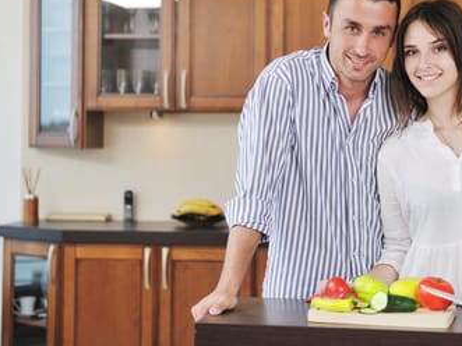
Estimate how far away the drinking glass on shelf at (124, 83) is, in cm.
539.1
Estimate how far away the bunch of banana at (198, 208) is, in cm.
528.9
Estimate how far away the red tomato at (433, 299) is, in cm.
223.8
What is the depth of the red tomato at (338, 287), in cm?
225.8
